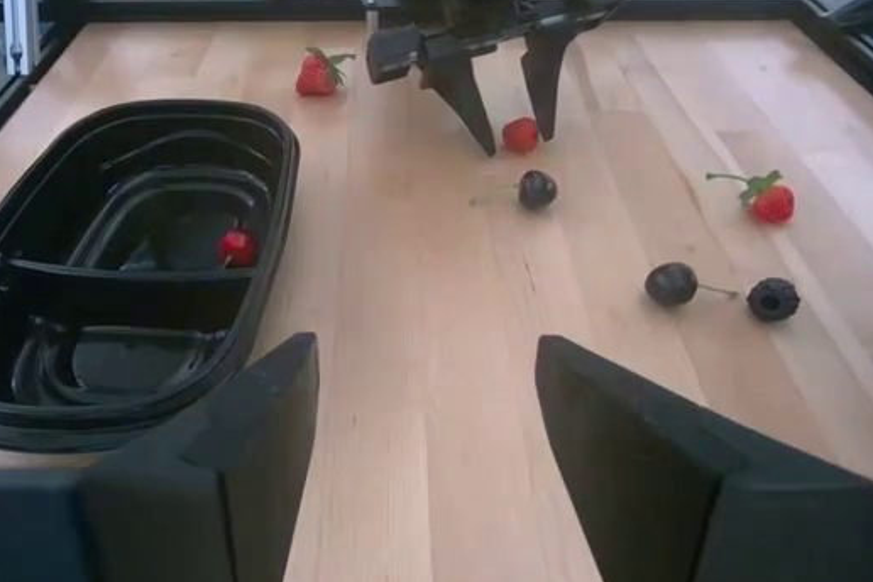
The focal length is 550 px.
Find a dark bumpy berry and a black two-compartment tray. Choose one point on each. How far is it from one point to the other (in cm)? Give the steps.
Dark bumpy berry: at (774, 295), depth: about 29.6 cm
Black two-compartment tray: at (93, 317), depth: about 29.4 cm
Gap in the image plane: about 37.0 cm
Depth gap = 29.6 - 29.4 = 0.2 cm
Total distance = sqrt(gap in the image plane^2 + depth gap^2) = sqrt(37.0^2 + 0.2^2) = 37.0 cm
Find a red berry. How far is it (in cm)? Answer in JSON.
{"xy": [518, 132], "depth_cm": 40.3}
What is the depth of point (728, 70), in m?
0.49
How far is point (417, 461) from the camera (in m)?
0.26
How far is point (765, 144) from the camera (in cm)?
41.5
